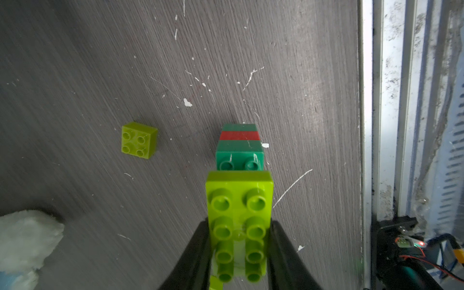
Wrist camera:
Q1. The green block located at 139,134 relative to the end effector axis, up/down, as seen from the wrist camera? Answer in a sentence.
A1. Seen from the wrist camera, the green block located at 139,134 sits off the gripper axis vertically, at 1.0 cm up.

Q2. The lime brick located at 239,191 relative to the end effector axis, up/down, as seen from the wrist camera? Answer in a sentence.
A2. Seen from the wrist camera, the lime brick located at 239,191 sits off the gripper axis vertically, at 4.0 cm up.

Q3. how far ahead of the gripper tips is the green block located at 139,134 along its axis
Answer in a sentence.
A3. The axial distance from the jaws to the green block located at 139,134 is 10.4 cm.

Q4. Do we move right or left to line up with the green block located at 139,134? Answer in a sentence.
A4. Horizontally, the green block located at 139,134 is offset from the gripper to the left.

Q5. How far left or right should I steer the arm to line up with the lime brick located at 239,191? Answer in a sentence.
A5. In the left-right direction, the lime brick located at 239,191 is displaced from the claw by 0.1 cm right.

